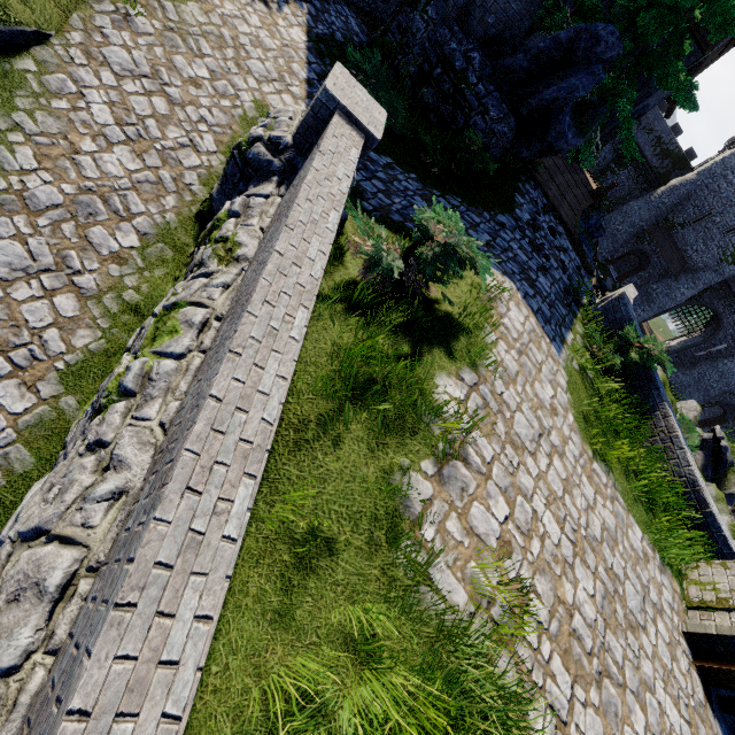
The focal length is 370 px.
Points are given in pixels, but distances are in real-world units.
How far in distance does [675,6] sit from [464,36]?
4987 millimetres

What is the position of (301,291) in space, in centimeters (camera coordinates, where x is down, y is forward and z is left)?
(-67, 323, 58)

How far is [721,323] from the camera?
4053 cm

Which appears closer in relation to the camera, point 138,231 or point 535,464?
point 535,464

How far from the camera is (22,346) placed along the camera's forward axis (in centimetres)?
469

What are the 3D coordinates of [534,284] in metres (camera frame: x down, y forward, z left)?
(-1.77, 7.82, -3.56)

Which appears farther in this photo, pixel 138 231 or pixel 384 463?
pixel 138 231

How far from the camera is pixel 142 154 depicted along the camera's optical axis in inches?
239

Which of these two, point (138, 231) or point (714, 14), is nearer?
point (138, 231)

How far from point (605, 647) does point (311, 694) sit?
12.2 feet

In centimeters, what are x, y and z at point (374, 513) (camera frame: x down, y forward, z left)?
(127, 319, -6)

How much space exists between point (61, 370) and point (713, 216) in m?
50.5

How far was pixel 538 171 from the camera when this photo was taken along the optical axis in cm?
1252

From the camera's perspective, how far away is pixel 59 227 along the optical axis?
5.17m

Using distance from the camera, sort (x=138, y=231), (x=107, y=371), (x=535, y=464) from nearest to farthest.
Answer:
(x=535, y=464) → (x=107, y=371) → (x=138, y=231)

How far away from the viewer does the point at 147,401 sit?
320cm

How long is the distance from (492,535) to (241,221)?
4.74 m

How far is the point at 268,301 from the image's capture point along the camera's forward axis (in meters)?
2.94

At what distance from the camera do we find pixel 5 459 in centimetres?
439

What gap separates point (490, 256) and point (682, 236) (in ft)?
142

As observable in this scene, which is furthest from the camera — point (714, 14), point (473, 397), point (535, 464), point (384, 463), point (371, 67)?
point (714, 14)

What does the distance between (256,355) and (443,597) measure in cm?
227

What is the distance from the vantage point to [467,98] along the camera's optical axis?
10133 millimetres
